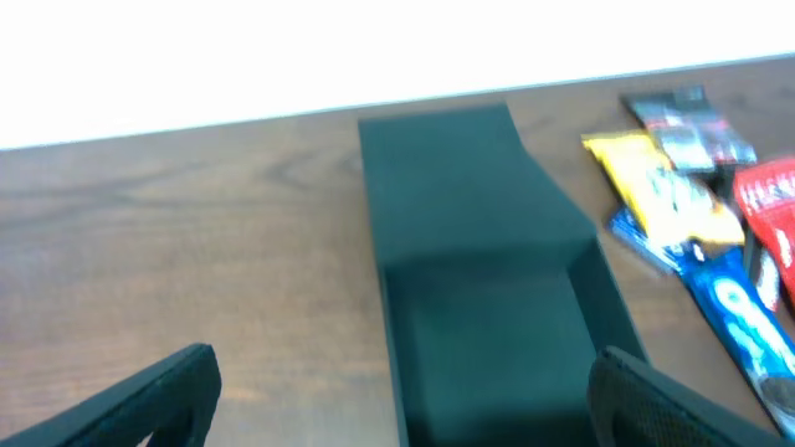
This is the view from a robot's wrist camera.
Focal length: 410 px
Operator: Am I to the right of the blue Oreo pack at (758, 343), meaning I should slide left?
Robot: no
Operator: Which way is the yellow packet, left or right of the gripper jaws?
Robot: right
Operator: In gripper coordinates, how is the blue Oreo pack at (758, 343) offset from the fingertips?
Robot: right by 12.4 inches; down by 6.9 inches; forward by 7.8 inches
